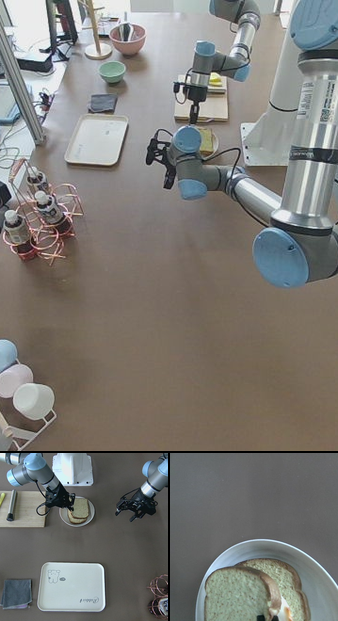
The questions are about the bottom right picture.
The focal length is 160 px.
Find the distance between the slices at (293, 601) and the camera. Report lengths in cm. 18.4 cm.
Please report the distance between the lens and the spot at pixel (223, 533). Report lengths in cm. 26.7 cm.
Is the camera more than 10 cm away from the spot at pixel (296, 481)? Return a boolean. True
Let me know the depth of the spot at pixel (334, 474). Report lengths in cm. 19.8 cm.
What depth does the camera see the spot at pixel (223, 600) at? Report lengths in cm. 18.7 cm.
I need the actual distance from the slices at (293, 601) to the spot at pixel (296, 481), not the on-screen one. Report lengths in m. 0.153 m.
